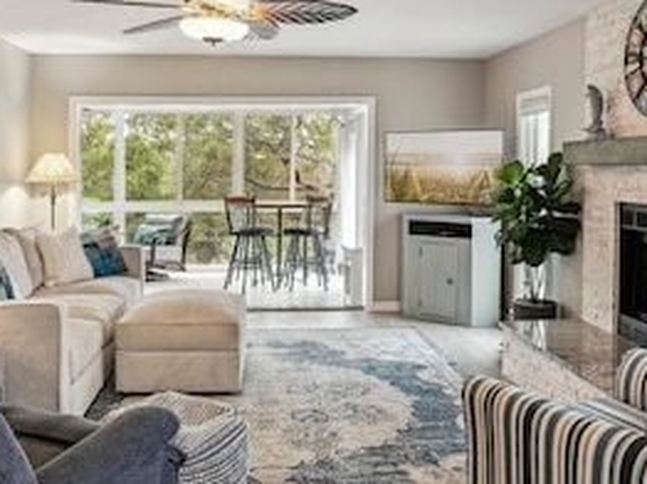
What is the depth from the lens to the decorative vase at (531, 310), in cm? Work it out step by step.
Edges: (510, 309), (559, 309)
Actual span across the line of sight ~ 37.3 cm
Apparent span = 559 - 510 = 49 px
Focal length ~ 730 px
Distance from the camera = focal length * actual span / apparent span = 730 * 37.3 / 49 = 555.7 cm
